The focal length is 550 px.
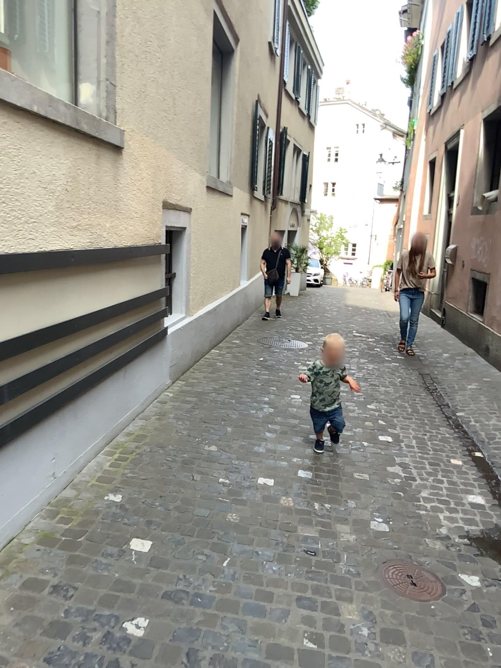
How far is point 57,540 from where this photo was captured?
2.44 metres

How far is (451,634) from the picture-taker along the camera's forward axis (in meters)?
2.18

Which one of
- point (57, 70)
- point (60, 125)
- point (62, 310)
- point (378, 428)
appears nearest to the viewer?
point (60, 125)

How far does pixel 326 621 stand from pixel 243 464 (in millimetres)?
1443

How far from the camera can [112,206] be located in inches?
135

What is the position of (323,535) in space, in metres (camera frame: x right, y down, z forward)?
(0.37, 1.05, 2.79)

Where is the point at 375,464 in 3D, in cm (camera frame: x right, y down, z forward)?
(86, 94, 377)

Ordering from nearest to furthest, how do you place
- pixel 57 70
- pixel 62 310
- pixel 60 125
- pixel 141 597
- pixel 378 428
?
pixel 141 597, pixel 60 125, pixel 62 310, pixel 57 70, pixel 378 428

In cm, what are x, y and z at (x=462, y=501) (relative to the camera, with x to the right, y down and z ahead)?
(128, 105, 334)

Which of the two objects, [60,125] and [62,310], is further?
[62,310]

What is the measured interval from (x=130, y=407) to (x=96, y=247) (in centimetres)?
123

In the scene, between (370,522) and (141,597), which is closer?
(141,597)

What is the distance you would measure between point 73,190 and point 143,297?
1.37 meters

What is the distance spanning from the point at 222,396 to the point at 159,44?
289 centimetres

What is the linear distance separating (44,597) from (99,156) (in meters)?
2.29

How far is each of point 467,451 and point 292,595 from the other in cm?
234

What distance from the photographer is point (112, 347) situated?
3.57 metres

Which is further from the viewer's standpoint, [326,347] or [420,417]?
[420,417]

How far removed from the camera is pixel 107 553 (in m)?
2.40

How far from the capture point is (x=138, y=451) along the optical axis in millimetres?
3535

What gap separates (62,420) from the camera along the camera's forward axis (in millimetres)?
2867

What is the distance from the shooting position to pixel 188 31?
4.88m

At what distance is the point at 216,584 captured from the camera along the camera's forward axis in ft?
7.51
